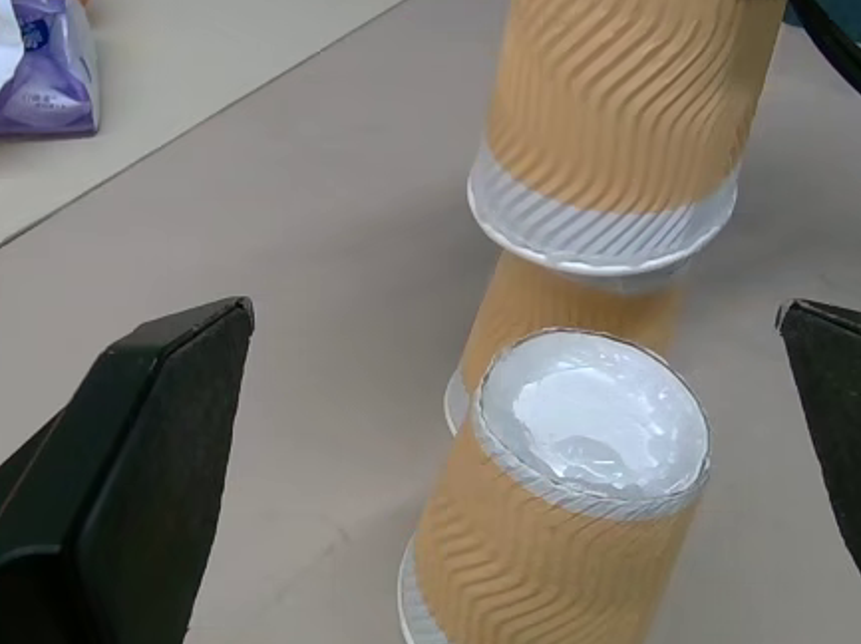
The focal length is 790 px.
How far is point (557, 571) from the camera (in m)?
0.168
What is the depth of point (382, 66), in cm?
48.5
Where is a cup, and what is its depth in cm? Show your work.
Pixel: (541, 551)
Edge pixels: (435, 486), (668, 573)
Apparent span = √((668 - 435)² + (573 - 486)²) = 249 px
Actual span ≈ 5.6 cm
Distance = focal length × actual span / apparent span = 790 × 5.6 / 249 = 17.8 cm
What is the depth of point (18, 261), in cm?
30.4
